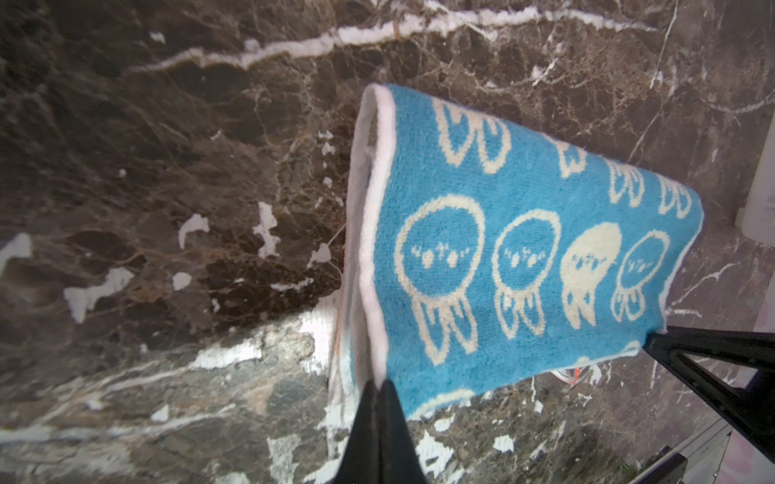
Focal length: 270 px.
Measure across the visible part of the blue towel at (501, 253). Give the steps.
Actual span ≈ 12.7 cm
Endpoints: (452, 401), (541, 134)
Span in the image = √((541 - 452)² + (401 - 134)²) = 281 px
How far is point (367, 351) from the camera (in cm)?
10.2
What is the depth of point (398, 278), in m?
0.112
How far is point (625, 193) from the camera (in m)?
0.157
